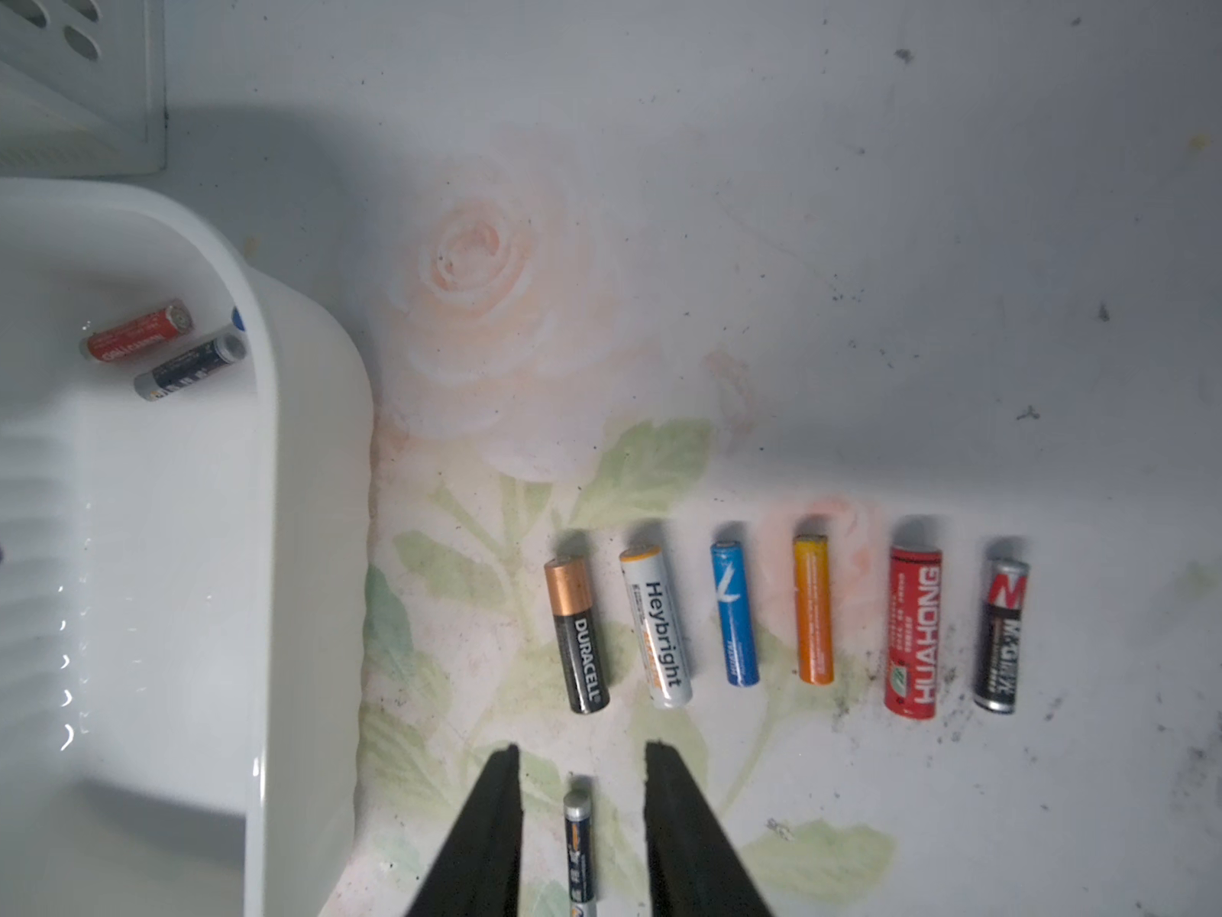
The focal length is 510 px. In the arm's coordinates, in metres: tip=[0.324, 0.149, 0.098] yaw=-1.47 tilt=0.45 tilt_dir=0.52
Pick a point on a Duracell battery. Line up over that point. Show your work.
Duracell battery: pixel (570, 594)
Where the gripper would land: (616, 613)
Error right in the picture ≈ -0.014 m
Error up in the picture ≈ 0.009 m
Picture right, in the arm's axes = (cos(yaw), sin(yaw)) = (cos(-1.47), sin(-1.47)) = (0.101, -0.995)
Picture up, in the arm's axes = (-sin(yaw), cos(yaw)) = (0.995, 0.101)
Move = error right × picture right + error up × picture up = -0.014 × (0.101, -0.995) + 0.009 × (0.995, 0.101) = (0.008, 0.015) m
New position = tip + move = (0.324, 0.149) + (0.008, 0.015) = (0.332, 0.164) m
Length of the move = √(0.008² + 0.015²) = 0.017 m
Already lined up (within 0.02 m)? 0.017 < 0.02, so yes
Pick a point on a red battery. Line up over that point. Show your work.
Red battery: pixel (911, 679)
Where the gripper would land: (616, 613)
Error right in the picture ≈ 0.089 m
Error up in the picture ≈ -0.009 m
Picture right, in the arm's axes = (cos(yaw), sin(yaw)) = (cos(-1.47), sin(-1.47)) = (0.101, -0.995)
Picture up, in the arm's axes = (-sin(yaw), cos(yaw)) = (0.995, 0.101)
Move = error right × picture right + error up × picture up = 0.089 × (0.101, -0.995) + (-0.009) × (0.995, 0.101) = (0.000, -0.089) m
New position = tip + move = (0.324, 0.149) + (0.000, -0.089) = (0.324, 0.060) m
Length of the move = √(0.000² + (-0.089)²) = 0.089 m
Already lined up (within 0.02 m)? 0.089 ≥ 0.02, so no
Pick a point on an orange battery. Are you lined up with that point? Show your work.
Orange battery: pixel (809, 545)
Where the gripper would land: (616, 613)
Error right in the picture ≈ 0.059 m
Error up in the picture ≈ 0.026 m
Picture right, in the arm's axes = (cos(yaw), sin(yaw)) = (cos(-1.47), sin(-1.47)) = (0.101, -0.995)
Picture up, in the arm's axes = (-sin(yaw), cos(yaw)) = (0.995, 0.101)
Move = error right × picture right + error up × picture up = 0.059 × (0.101, -0.995) + 0.026 × (0.995, 0.101) = (0.032, -0.056) m
New position = tip + move = (0.324, 0.149) + (0.032, -0.056) = (0.356, 0.093) m
Length of the move = √(0.032² + (-0.056)²) = 0.064 m
Lined up (within 0.02 m)? 0.064 ≥ 0.02, so no
